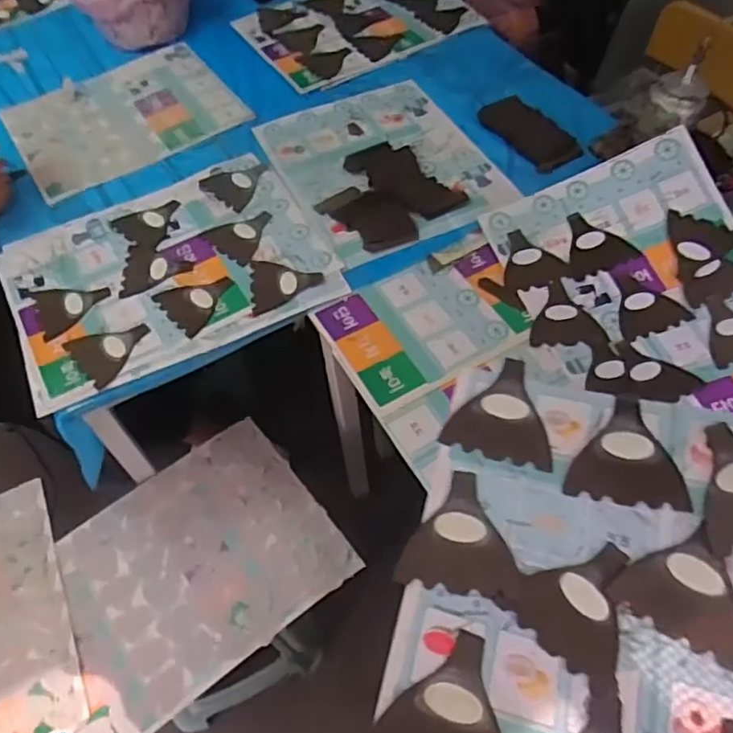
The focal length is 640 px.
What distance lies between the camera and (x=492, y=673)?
0.57m

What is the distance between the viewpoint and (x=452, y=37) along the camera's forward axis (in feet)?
4.50

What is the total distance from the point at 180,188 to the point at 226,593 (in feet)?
2.43

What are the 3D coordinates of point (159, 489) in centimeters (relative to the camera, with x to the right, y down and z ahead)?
(-38.5, 22.8, 118.4)

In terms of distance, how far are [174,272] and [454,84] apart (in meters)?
0.69

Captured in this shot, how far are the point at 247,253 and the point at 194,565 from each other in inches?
21.56

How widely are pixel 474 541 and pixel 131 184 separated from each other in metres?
0.96

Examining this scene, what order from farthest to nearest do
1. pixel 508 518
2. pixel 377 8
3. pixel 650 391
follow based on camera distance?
pixel 377 8
pixel 650 391
pixel 508 518

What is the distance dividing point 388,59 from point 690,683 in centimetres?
125.8

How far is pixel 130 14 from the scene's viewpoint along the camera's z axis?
137.3cm

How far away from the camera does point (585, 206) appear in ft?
3.41

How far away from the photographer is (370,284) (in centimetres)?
104.9

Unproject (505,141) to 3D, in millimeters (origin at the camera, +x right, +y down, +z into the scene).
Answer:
(263, -427, 1205)

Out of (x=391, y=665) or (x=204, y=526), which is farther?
(x=204, y=526)

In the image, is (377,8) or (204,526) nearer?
(204,526)

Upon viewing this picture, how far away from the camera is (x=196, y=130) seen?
1.29 metres

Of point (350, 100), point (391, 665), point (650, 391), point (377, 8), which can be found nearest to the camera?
point (391, 665)

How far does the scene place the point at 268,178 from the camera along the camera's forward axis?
3.926 feet

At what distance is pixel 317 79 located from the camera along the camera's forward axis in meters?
1.36

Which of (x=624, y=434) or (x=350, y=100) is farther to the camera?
(x=350, y=100)

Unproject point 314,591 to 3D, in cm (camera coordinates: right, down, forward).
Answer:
(-8.8, 38.0, 107.7)

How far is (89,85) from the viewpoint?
4.564ft

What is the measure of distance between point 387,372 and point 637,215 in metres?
0.47
